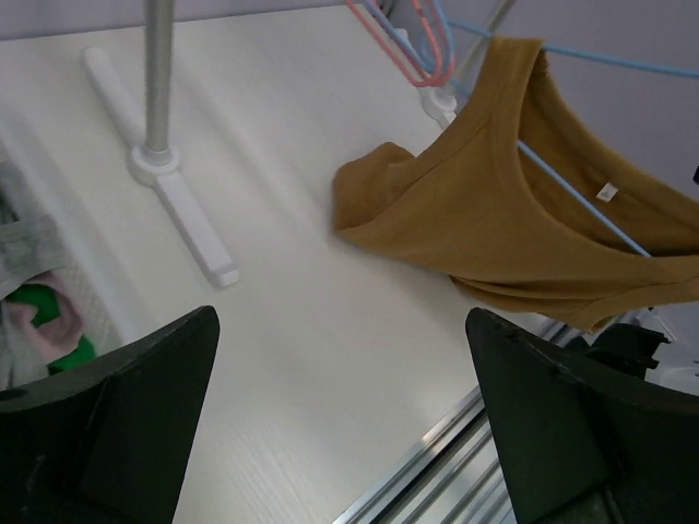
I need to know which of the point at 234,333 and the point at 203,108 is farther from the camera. the point at 203,108
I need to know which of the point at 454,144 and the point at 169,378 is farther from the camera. the point at 454,144
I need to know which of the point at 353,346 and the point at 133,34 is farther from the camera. the point at 133,34
